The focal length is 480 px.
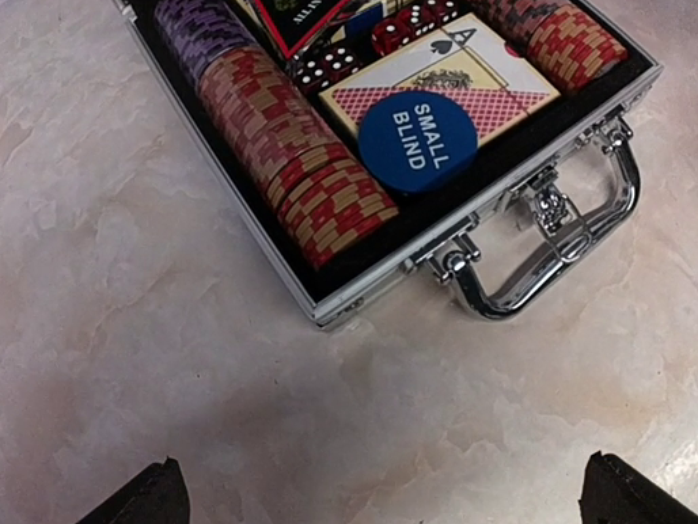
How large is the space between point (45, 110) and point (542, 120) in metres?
0.288

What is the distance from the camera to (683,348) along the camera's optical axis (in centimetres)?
17.6

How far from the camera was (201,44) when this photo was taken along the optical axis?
198mm

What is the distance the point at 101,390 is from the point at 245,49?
16.7cm

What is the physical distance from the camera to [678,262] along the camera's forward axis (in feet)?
0.619

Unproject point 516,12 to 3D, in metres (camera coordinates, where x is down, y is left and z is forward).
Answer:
(-0.119, -0.079, 0.198)

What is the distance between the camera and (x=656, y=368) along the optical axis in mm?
175

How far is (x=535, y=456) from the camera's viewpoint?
17.1cm

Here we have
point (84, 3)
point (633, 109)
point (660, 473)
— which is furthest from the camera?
point (84, 3)

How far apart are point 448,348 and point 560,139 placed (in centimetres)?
9.7

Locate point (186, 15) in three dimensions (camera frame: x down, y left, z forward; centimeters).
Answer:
(-12.0, 8.1, 20.6)

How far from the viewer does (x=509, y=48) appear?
0.203m

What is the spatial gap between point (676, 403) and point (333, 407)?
0.492ft

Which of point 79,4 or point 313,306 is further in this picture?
point 79,4

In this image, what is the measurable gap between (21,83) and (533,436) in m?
0.377

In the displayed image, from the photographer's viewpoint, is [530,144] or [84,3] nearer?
[530,144]

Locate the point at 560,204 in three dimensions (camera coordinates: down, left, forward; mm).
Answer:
(-23, -86, 182)

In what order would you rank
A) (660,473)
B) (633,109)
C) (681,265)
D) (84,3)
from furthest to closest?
(84,3), (633,109), (681,265), (660,473)

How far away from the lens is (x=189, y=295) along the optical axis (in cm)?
20.7

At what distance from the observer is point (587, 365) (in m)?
0.180

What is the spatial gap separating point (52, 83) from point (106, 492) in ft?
0.830

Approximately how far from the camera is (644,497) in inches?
2.65

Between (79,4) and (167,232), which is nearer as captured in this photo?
(167,232)
